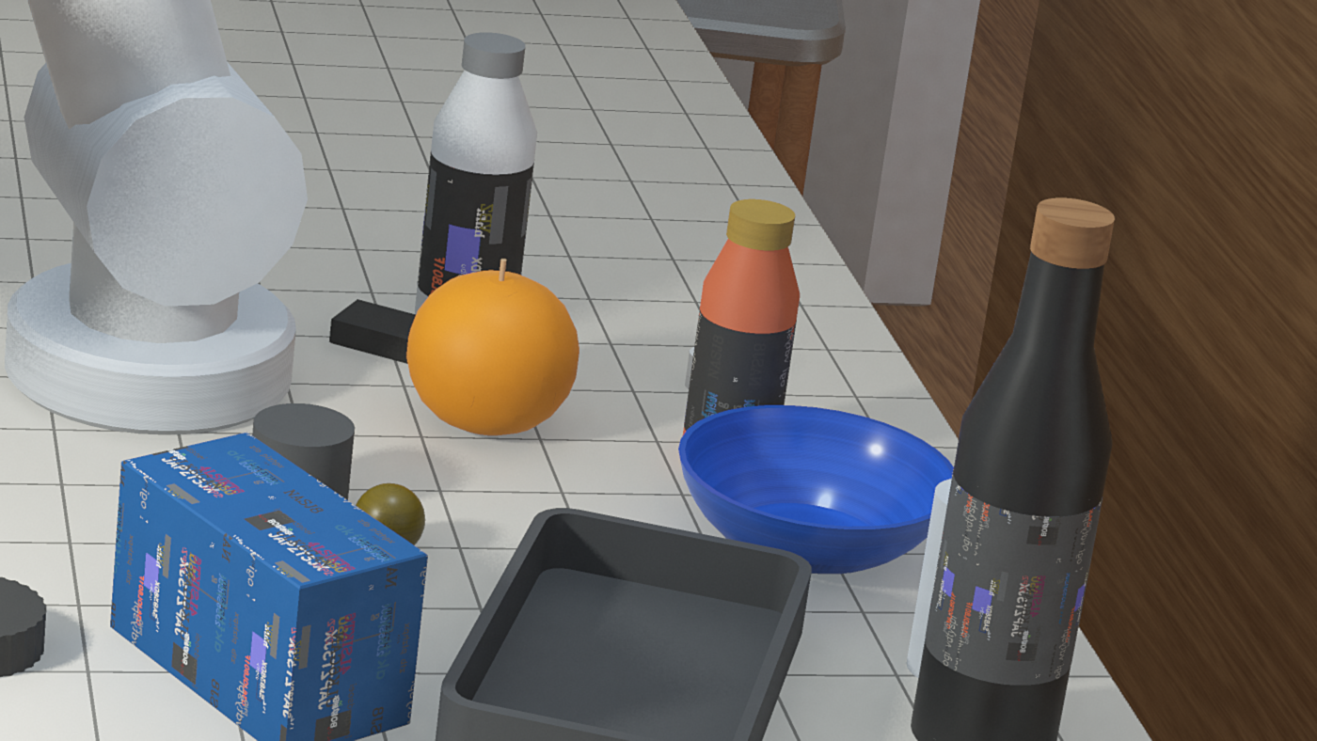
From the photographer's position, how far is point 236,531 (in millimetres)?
1430

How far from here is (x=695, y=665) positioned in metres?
1.53

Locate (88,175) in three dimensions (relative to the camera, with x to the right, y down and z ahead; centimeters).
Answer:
(-25.1, -8.6, 162.8)

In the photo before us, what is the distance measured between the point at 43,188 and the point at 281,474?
504mm

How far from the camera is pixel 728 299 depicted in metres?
1.68

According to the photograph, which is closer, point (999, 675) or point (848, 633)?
point (999, 675)

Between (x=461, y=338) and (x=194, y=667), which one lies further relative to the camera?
(x=461, y=338)

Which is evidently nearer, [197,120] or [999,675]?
[999,675]

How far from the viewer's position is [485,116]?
5.854 feet

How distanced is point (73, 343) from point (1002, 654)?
47.0cm

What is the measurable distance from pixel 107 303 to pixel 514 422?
0.633 ft

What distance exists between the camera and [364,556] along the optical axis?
1.42 meters

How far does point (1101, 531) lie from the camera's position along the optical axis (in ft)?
7.74

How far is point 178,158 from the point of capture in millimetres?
1632

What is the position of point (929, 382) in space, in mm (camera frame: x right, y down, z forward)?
(251, 11, 3415)

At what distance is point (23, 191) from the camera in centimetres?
192.8

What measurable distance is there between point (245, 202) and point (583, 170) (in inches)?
16.80
